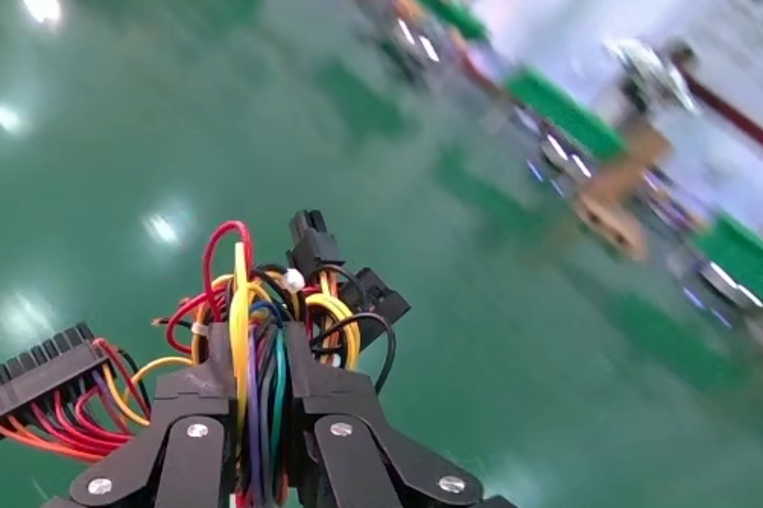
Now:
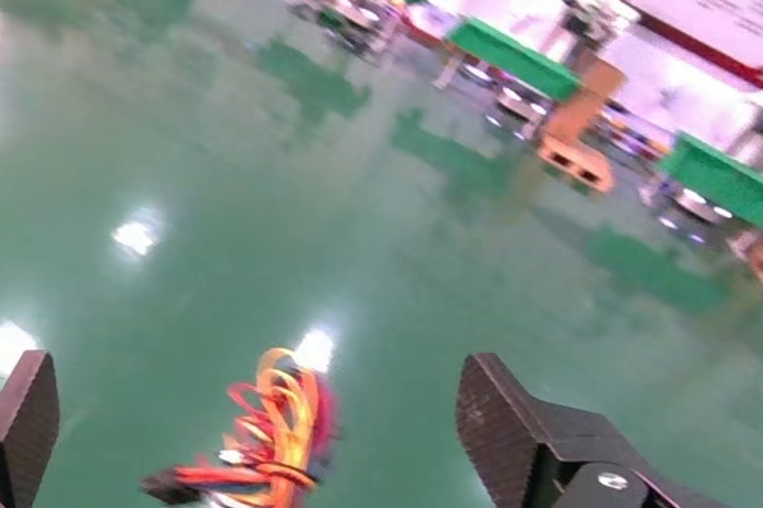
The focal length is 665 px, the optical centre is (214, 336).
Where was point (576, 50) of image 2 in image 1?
[628, 114]
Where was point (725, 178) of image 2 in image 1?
[757, 262]
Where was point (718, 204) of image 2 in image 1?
[746, 287]
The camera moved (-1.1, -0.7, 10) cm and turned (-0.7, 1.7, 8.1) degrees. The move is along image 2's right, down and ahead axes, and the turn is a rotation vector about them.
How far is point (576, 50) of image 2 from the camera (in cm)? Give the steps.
In image 1: (628, 114)
Lens distortion: small
With the camera's turn undone = (628, 114) rotated by (0.7, -1.7, -8.1) degrees = (568, 55)
Parallax in x = 568 − 576 = -8 px, too small to triangulate
Depth ≈ 417.8 cm
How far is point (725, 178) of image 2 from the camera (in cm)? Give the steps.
In image 1: (757, 262)
Lens distortion: too large to triangulate
Depth ≈ 350.7 cm
